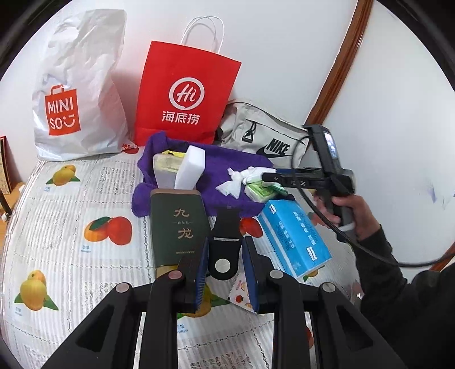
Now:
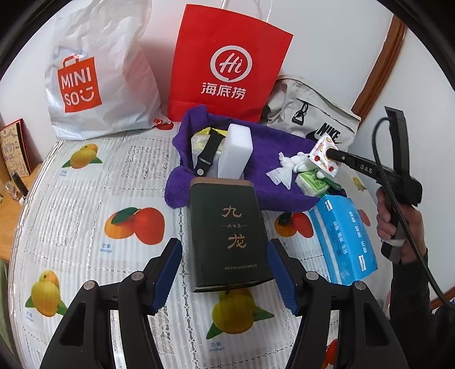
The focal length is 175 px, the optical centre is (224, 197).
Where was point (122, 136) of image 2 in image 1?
[96, 158]
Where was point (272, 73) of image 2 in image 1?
[221, 99]
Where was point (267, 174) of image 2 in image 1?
[217, 187]
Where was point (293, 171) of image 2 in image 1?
[243, 183]
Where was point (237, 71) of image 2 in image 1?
[191, 100]
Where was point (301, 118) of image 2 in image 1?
[250, 137]
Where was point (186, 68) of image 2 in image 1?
[149, 99]
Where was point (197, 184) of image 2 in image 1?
[156, 194]
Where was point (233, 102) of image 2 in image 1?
[189, 127]
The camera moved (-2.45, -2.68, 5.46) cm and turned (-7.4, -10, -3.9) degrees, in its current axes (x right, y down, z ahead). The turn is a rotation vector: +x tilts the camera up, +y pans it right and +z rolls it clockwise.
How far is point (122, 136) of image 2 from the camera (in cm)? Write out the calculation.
Same point in image 1: (96, 158)
Lens distortion: too large to triangulate
Depth by eye: about 29.2 cm
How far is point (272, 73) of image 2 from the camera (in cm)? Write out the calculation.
Same point in image 1: (221, 99)
Lens distortion: too large to triangulate
Depth by eye: about 30.2 cm
